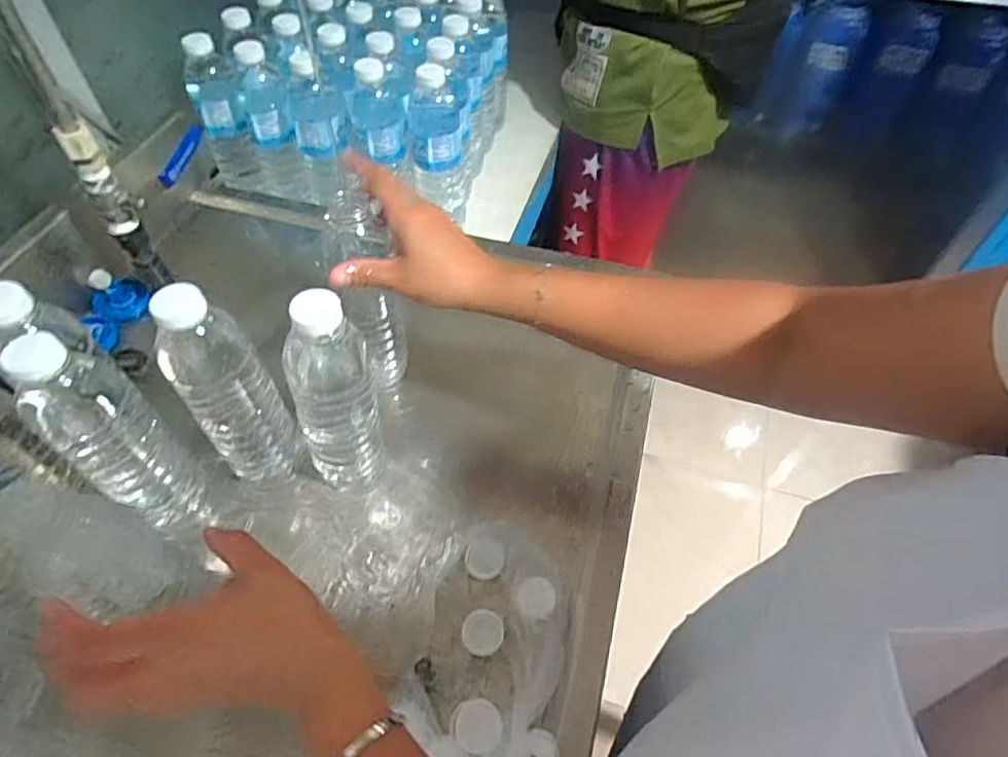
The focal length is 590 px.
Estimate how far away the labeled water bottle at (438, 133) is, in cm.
72.0
